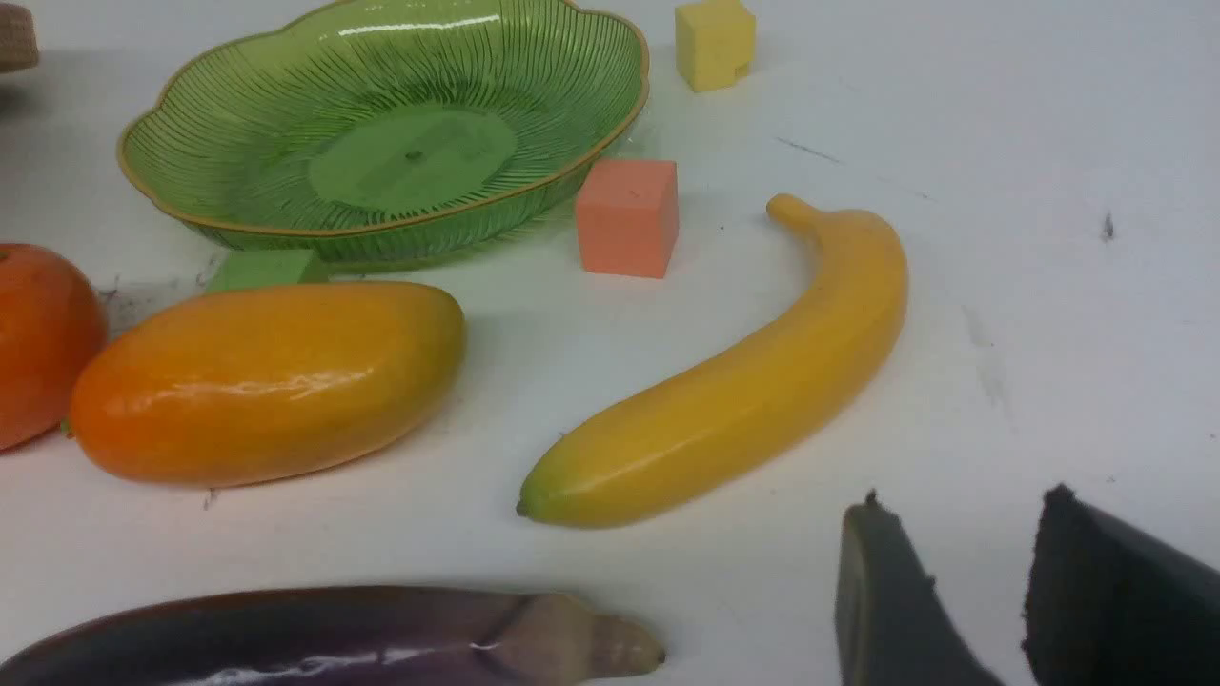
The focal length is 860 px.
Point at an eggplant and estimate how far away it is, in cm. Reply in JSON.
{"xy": [328, 635], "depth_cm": 21.1}
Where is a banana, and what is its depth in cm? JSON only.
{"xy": [697, 430], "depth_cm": 25.6}
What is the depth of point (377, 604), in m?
0.220
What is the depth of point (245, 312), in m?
0.272
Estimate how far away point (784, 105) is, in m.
0.456
